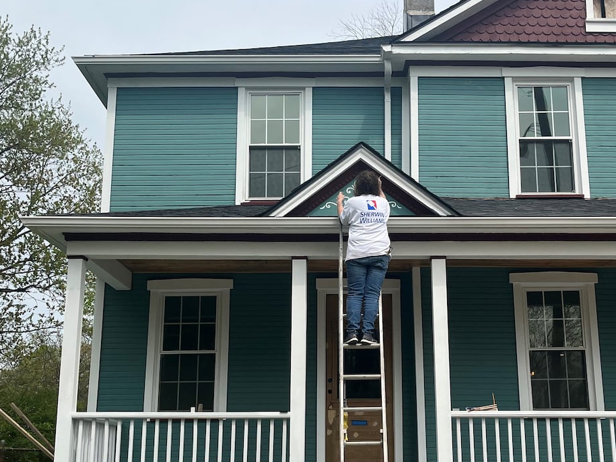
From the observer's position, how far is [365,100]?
1065 centimetres

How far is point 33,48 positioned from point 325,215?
1650 cm

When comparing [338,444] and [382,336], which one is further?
[338,444]

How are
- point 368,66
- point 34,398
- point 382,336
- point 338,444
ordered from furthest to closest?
point 34,398, point 368,66, point 338,444, point 382,336

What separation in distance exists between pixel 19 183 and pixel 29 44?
3798 millimetres

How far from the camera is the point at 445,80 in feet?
33.9

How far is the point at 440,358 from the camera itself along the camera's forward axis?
7.60 metres

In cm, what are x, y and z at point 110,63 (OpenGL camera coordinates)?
(-257, 217, -1060)

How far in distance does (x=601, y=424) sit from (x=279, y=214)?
432 centimetres

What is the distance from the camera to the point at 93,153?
76.1 feet

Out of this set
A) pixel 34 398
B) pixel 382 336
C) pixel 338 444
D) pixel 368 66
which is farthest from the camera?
pixel 34 398

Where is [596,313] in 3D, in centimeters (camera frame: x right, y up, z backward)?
(342, -98, -926)

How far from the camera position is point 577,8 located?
10.6 meters

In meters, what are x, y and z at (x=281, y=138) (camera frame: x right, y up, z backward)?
(-0.35, 1.21, -10.58)

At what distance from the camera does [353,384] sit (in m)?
9.23

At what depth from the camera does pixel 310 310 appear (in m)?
9.52

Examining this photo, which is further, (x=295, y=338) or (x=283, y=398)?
(x=283, y=398)

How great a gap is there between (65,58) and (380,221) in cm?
1811

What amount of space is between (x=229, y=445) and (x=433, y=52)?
5431 millimetres

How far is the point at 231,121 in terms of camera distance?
34.7 feet

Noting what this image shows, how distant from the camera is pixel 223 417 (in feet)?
24.6

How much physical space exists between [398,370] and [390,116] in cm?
338

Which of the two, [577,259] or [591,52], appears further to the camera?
[591,52]
